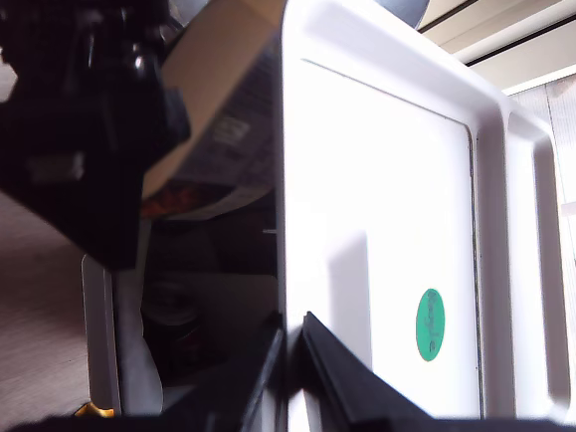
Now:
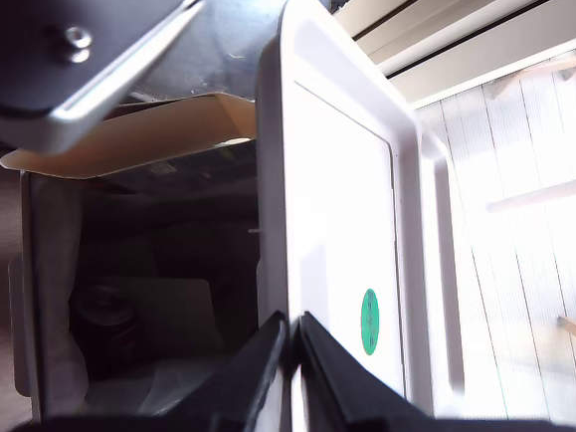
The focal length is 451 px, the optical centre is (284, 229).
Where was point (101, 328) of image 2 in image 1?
[166, 328]
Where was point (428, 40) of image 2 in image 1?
[530, 19]
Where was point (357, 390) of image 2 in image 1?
on the gripper
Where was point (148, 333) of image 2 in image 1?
[212, 335]
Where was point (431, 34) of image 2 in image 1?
[535, 12]
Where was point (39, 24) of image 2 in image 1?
moved
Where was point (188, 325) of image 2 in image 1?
[256, 328]
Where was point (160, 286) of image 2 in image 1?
[227, 284]
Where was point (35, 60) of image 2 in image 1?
moved
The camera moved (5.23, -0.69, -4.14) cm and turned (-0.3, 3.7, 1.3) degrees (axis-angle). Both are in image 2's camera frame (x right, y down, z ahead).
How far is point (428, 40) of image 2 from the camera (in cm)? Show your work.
Same point in image 1: (530, 19)
Lens distortion: small
With the camera's turn undone = (530, 19) rotated by (0.3, -3.7, -1.3) degrees = (489, 18)
Parallax in x = 489 - 428 = 61 px
Pixels from centre = 489 - 284 = 205 px
Depth = (focal length * move right - pixels from centre * move ahead) / parallax = (451 * 5.23 - 205 * (-4.14)) / 61 = (2358.73 - (-848.7)) / 61 = 3207.43 / 61 = 52.6 cm
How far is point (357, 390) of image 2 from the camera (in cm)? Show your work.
Same point in image 1: it moves with the camera, so can't triangulate
Depth: about 8.6 cm
